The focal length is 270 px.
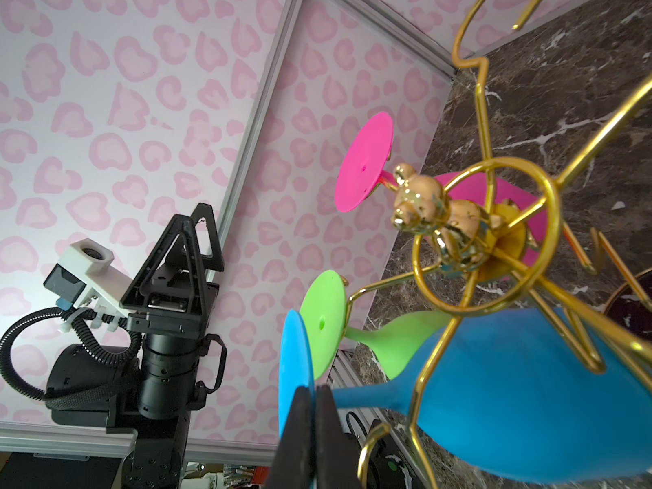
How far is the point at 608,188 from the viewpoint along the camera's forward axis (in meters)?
0.34

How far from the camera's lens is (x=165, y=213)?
0.56 metres

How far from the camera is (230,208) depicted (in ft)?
1.87

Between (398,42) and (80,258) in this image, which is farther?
(398,42)

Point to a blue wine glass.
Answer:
(514, 402)

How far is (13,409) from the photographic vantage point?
20.64 inches

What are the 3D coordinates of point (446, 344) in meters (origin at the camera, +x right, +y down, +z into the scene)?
(0.050, 0.039, 0.118)

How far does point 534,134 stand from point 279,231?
49.6 centimetres

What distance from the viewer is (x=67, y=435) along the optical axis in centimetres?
54.7

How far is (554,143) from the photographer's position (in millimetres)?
407

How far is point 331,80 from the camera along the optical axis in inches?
24.56

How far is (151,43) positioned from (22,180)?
0.34m

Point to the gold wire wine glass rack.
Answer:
[484,236]

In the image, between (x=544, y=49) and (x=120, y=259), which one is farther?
(x=120, y=259)

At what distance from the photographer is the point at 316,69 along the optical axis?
0.61 meters

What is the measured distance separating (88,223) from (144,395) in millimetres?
426

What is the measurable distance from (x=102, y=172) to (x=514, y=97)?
769 mm

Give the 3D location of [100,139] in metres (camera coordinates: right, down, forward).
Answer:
(-0.436, -0.190, 0.503)

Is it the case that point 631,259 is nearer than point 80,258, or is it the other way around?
point 80,258
